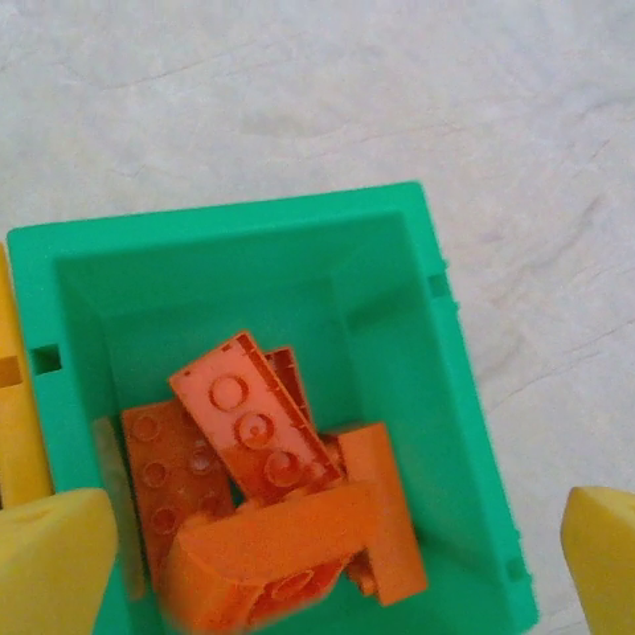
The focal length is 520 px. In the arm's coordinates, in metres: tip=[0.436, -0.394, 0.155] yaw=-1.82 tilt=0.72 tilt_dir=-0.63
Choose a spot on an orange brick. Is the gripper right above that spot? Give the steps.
Orange brick: at (230, 390)
Where the gripper would land: (255, 475)
Gap right in the picture ≈ -0.009 m
Gap up in the picture ≈ 0.028 m
Picture right, in the arm's axes = (cos(yaw), sin(yaw)) = (cos(-1.82), sin(-1.82)) = (-0.247, -0.969)
Picture up, in the arm's axes = (-sin(yaw), cos(yaw)) = (0.969, -0.247)
Move = gap right · picture right + gap up · picture up = -0.009 · (-0.247, -0.969) + 0.028 · (0.969, -0.247) = (0.029, 0.002) m
Goal = tip + move = (0.436, -0.394) + (0.029, 0.002) = (0.465, -0.392) m
Distance to move = √(0.029² + 0.002²) = 0.029 m
Lined up (within 0.02 m)? 0.029 ≥ 0.02, so no
